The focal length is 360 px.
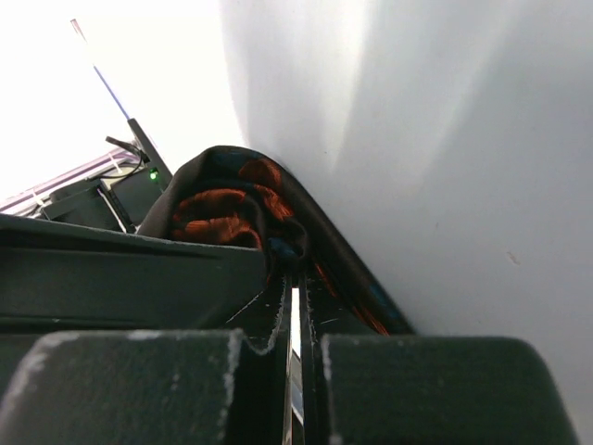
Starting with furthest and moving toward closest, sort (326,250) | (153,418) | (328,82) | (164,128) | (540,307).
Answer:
(164,128) > (326,250) > (328,82) > (540,307) > (153,418)

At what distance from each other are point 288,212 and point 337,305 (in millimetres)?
42

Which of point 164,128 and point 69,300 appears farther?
point 164,128

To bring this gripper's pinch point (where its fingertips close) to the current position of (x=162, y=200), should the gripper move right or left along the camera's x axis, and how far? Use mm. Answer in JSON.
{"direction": "left", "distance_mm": 46}

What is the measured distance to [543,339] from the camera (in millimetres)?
66

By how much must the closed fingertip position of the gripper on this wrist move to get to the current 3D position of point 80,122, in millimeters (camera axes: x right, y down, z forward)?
(-408, -189, 522)

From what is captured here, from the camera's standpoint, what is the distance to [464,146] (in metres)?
0.06

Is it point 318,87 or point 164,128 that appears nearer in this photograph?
point 318,87

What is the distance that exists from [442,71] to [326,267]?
7.5 cm

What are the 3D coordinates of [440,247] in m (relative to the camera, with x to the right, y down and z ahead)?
(0.031, 0.007, 0.079)

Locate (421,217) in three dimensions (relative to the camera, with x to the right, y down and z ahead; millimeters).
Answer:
(26, 0, 79)

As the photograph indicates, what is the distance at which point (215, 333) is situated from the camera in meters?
0.03

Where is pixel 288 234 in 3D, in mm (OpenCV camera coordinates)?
(-4, 6, 127)

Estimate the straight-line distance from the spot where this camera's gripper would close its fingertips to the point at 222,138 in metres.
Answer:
0.07

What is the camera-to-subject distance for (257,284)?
110 millimetres

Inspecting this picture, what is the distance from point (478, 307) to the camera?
77mm

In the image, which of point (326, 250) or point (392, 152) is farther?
point (326, 250)

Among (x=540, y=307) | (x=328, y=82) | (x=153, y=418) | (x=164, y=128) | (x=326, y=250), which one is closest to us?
(x=153, y=418)

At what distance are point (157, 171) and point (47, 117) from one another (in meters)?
0.34

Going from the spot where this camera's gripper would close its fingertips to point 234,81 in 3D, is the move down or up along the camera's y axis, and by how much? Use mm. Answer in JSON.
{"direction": "up", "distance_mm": 65}

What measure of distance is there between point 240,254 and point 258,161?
34 mm

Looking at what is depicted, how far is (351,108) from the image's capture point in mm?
81

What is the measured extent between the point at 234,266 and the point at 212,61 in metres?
0.08

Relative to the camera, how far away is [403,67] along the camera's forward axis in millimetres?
63

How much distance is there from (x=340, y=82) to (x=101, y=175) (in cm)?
43.4

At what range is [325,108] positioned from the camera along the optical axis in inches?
3.52

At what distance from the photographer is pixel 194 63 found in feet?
0.53
